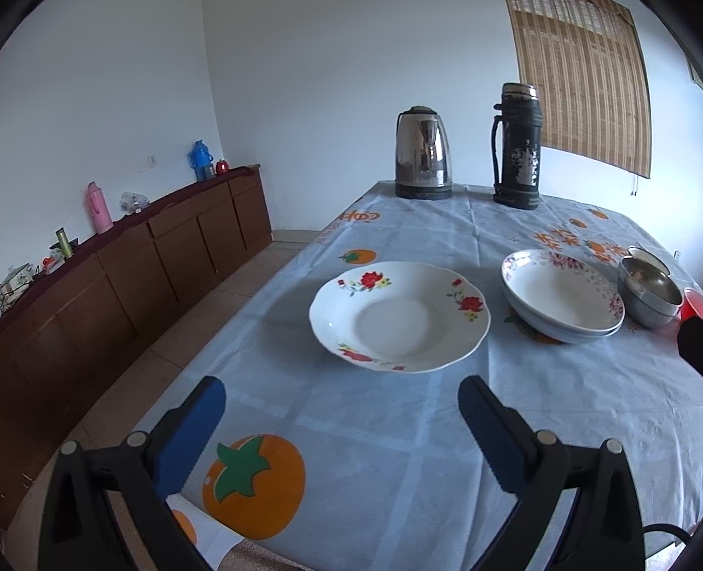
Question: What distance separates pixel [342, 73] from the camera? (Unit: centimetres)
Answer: 165.2 centimetres.

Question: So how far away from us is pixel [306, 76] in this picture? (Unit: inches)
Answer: 68.3 inches.

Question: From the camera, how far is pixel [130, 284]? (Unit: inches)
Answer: 52.6 inches.

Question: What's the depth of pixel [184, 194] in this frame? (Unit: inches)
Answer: 69.4 inches.

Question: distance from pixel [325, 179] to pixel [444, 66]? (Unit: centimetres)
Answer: 131.9 centimetres.

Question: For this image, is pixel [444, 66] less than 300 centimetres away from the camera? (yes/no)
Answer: Yes.

